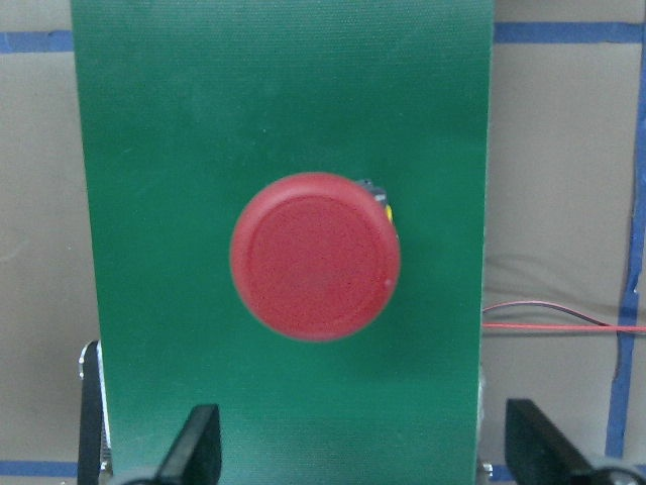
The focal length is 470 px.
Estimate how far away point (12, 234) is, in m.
0.256
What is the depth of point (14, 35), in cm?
23.9
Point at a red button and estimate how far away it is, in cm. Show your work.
Pixel: (315, 245)
Edges: (230, 256), (399, 256)
Span in the image = 399 - 230 = 169 px
Actual span ~ 5.0 cm
Distance from the camera = focal length * actual span / span in the image = 470 * 5.0 / 169 = 13.9 cm
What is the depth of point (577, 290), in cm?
24.8
